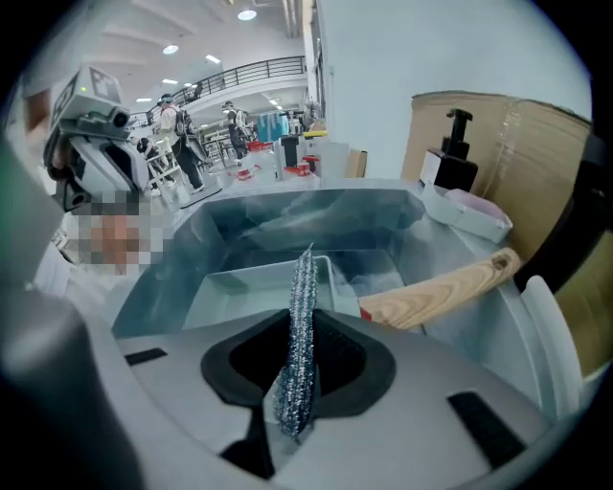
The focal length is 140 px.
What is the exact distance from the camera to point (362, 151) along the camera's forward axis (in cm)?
68.0

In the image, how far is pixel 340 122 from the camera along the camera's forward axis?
107.0 cm

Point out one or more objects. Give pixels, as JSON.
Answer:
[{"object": "pump bottle", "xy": [449, 154]}]

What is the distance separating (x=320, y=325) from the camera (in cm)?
8.7

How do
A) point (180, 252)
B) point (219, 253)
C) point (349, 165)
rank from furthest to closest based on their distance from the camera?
point (349, 165)
point (219, 253)
point (180, 252)

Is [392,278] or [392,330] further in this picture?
[392,278]

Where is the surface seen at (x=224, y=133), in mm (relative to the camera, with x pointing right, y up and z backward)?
(-2220, 2926, -3138)

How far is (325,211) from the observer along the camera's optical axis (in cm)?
22.8

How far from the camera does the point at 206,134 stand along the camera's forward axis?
3229mm

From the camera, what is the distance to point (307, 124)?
3.290m

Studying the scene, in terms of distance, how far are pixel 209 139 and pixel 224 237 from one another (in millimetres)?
4921

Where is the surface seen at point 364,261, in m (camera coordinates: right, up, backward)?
(0.114, -0.043, -0.263)

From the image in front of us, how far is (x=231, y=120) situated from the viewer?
2829mm

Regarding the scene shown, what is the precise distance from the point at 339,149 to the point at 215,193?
2.880 ft

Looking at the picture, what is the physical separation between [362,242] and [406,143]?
0.386 metres

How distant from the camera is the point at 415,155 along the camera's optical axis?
1.044ft

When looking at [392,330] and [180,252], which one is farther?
[180,252]

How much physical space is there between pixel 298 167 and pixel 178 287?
0.695m
